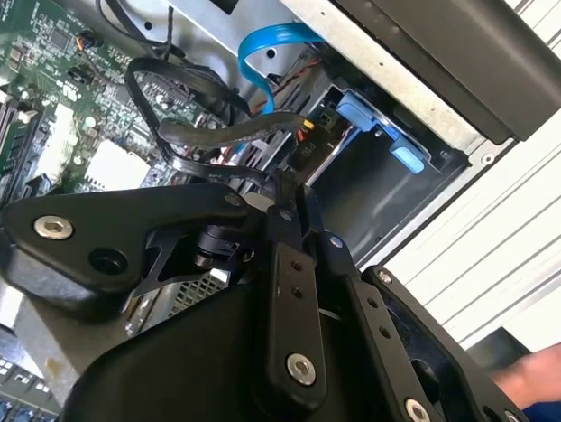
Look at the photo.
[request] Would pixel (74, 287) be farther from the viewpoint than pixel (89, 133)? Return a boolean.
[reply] False
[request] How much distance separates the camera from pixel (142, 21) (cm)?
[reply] 27.5 cm.
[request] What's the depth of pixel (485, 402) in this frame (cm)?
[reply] 8.2 cm.
